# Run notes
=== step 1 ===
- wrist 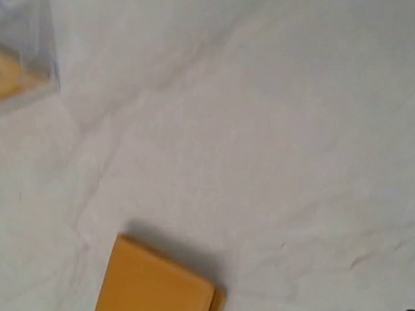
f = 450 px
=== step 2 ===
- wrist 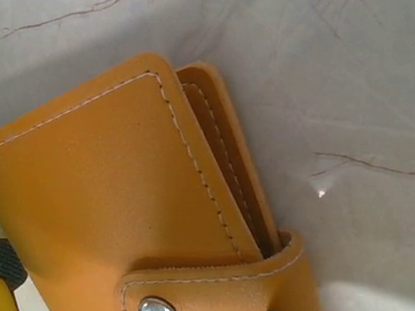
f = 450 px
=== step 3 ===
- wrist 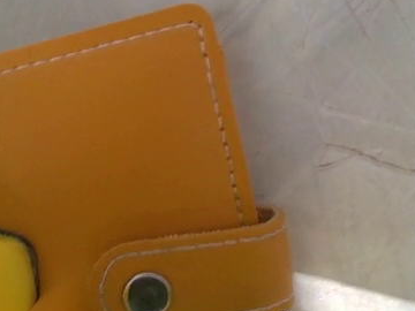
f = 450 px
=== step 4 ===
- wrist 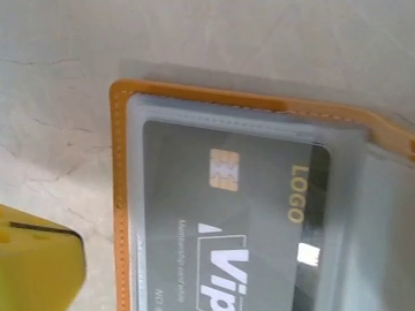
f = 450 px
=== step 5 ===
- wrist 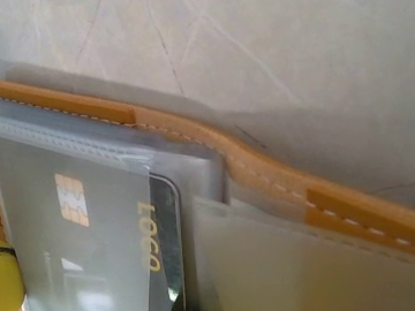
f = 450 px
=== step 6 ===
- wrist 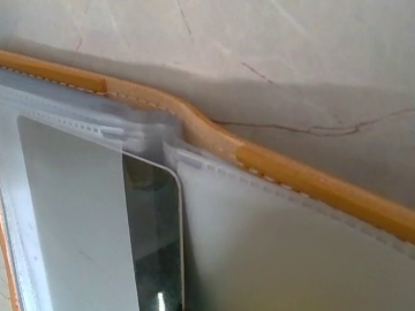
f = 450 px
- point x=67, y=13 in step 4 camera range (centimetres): 15.8
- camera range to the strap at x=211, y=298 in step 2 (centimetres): 9.3
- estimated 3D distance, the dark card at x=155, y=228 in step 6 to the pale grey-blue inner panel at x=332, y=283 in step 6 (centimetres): 3.6
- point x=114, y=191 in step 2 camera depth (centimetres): 9.5
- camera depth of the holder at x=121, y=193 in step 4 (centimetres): 15.3
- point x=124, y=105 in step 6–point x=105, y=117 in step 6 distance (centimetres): 0.6
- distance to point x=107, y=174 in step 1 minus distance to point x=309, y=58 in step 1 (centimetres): 6.1
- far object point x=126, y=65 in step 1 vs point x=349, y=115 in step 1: point x=126, y=65 in step 1
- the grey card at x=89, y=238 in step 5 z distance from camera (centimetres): 9.9
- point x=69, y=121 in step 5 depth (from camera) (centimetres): 9.5
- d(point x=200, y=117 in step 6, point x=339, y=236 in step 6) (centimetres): 3.4
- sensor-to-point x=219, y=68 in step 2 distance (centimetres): 9.5
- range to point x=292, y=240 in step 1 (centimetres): 23.4
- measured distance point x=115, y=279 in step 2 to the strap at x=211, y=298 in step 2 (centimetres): 2.6
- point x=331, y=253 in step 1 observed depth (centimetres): 22.5
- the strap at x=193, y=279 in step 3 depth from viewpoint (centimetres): 8.8
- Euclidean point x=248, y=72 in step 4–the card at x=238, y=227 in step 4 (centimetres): 4.2
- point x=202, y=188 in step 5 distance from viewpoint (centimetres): 8.0
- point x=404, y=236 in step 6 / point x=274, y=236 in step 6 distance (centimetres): 1.8
